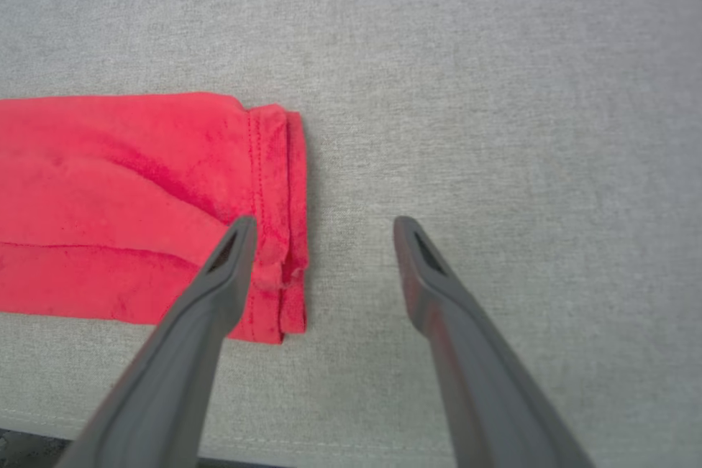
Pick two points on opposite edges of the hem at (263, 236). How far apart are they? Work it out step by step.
Real size ≈ 11.7 cm
Endpoints: (255, 340), (274, 105)
Size in pixels = √((274 − 255)² + (340 − 105)²) = 236 px
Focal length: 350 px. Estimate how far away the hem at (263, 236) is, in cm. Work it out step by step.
Distance = focal length × real size / size in pixels = 350 × 11.7 / 236 = 17.4 cm
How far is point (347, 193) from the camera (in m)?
0.187
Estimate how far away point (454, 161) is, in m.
0.181
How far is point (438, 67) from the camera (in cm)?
19.4
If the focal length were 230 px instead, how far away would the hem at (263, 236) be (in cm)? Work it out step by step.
Distance = focal length × real size / size in pixels = 230 × 11.7 / 236 = 11.4 cm
